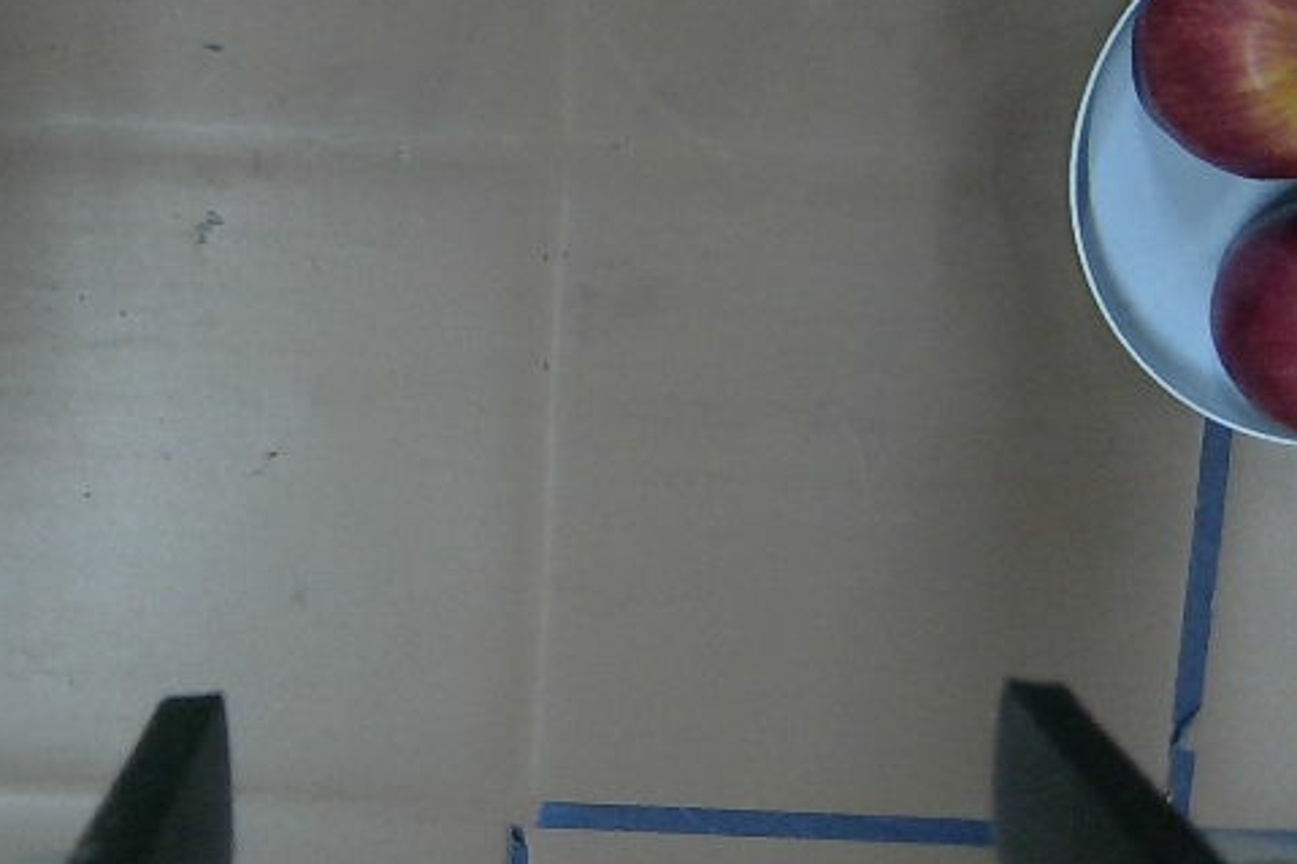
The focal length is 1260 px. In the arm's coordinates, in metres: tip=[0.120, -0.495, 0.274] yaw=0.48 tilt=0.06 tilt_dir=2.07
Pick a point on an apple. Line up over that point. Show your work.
Apple: at (1255, 28)
Spot straight below the gripper: (555, 402)
Gap right in the picture ≈ 0.196 m
Gap up in the picture ≈ 0.112 m
Picture right, in the arm's axes = (cos(yaw), sin(yaw)) = (cos(0.48), sin(0.48)) = (0.887, 0.462)
Picture up, in the arm's axes = (-sin(yaw), cos(yaw)) = (-0.462, 0.887)
Move = gap right * picture right + gap up * picture up = 0.196 * (0.887, 0.462) + 0.112 * (-0.462, 0.887) = (0.122, 0.190) m
Target = tip + move = (0.120, -0.495) + (0.122, 0.190) = (0.242, -0.305) m
Distance to move = sqrt(0.122^2 + 0.190^2) = 0.226 m
Lined up before the move (within 0.02 m)? 0.226 >= 0.02, so no
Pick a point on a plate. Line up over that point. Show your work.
Plate: at (1160, 218)
Spot straight below the gripper: (555, 402)
Gap right in the picture ≈ 0.202 m
Gap up in the picture ≈ 0.059 m
Picture right, in the arm's axes = (cos(yaw), sin(yaw)) = (cos(0.48), sin(0.48)) = (0.887, 0.462)
Picture up, in the arm's axes = (-sin(yaw), cos(yaw)) = (-0.462, 0.887)
Move = gap right * picture right + gap up * picture up = 0.202 * (0.887, 0.462) + 0.059 * (-0.462, 0.887) = (0.152, 0.146) m
Target = tip + move = (0.120, -0.495) + (0.152, 0.146) = (0.272, -0.349) m
Distance to move = sqrt(0.152^2 + 0.146^2) = 0.211 m
Lined up before the move (within 0.02 m)? 0.211 >= 0.02, so no
